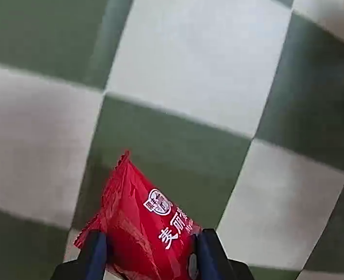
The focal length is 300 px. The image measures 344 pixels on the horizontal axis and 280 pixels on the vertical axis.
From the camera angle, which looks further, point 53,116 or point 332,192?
point 332,192

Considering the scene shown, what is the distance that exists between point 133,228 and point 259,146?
0.077 metres

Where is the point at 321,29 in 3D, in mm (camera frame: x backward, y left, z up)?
(-137, -80, 59)

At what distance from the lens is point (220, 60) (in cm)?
13.2

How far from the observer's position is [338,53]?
141mm

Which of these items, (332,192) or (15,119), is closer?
(15,119)

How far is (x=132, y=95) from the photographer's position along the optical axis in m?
0.129

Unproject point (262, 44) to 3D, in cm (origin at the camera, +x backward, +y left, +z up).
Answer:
(-13.4, -4.4, 4.6)

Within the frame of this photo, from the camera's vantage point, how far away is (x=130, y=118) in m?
0.131

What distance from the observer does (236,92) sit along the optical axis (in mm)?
137

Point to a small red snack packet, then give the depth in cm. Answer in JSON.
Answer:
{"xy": [154, 241], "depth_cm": 10.0}

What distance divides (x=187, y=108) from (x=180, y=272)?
2.80 inches

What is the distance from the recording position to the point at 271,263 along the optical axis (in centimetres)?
16.5

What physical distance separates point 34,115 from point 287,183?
133 millimetres

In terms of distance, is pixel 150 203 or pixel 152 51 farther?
pixel 152 51

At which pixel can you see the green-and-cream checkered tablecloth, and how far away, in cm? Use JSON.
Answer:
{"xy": [197, 33], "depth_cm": 12.7}

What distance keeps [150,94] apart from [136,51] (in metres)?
0.020

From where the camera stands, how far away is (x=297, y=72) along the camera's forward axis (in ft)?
0.458

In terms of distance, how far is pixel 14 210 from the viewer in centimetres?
13.1
